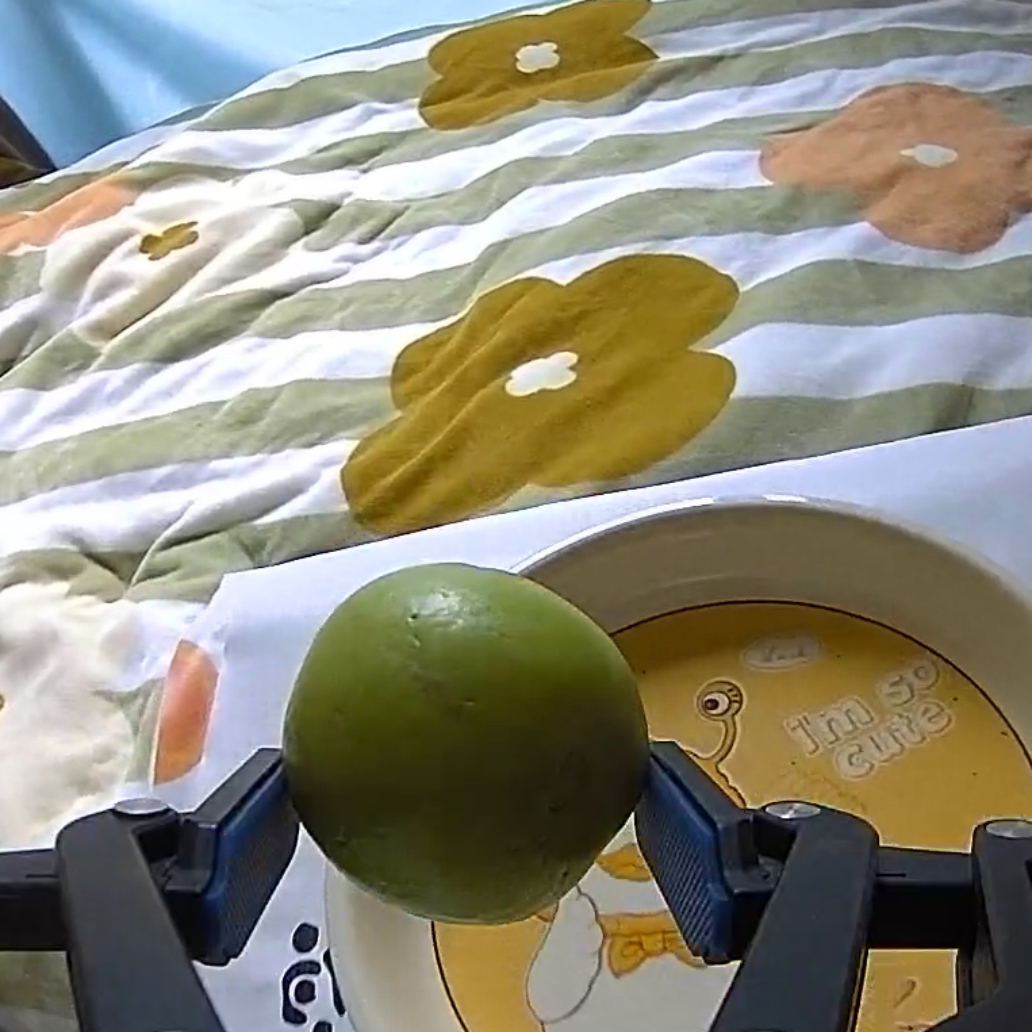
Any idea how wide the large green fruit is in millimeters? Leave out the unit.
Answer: 47
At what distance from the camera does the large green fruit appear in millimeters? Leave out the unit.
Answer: 119
